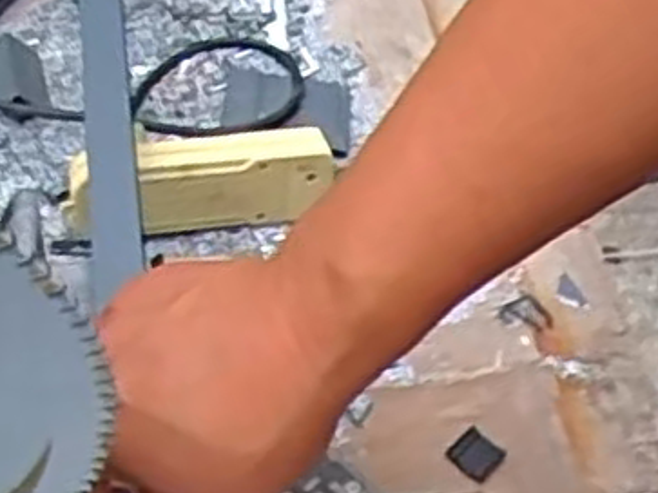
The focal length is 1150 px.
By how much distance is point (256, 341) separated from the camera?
0.416 meters

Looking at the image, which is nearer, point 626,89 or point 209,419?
point 626,89

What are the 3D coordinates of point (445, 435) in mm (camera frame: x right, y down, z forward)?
(65, 106, 662)

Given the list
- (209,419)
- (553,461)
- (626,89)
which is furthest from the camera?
(553,461)

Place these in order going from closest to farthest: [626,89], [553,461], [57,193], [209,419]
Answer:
[626,89], [209,419], [553,461], [57,193]

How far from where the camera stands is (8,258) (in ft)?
0.795

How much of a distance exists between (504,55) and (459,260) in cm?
7.1

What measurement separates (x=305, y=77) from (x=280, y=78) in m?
0.020

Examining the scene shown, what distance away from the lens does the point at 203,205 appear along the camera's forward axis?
2.340 ft

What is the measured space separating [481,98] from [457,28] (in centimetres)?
3.5

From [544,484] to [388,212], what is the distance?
31.4 centimetres

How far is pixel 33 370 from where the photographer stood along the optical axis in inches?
10.95

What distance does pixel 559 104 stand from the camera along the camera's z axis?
0.354 meters

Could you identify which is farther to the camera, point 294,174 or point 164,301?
point 294,174

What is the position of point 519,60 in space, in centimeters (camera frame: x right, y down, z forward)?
(6.0, -5.8, 36.2)

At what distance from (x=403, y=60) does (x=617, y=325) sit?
0.879 feet

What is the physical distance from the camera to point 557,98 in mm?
354

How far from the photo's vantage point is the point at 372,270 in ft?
1.286

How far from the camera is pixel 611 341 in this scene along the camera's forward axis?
0.706m

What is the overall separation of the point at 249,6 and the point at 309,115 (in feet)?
0.394

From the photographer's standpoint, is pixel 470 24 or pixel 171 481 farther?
pixel 171 481

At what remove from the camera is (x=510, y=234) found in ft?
1.273

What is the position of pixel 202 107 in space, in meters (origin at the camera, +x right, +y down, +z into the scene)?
(-0.088, -0.096, 0.790)
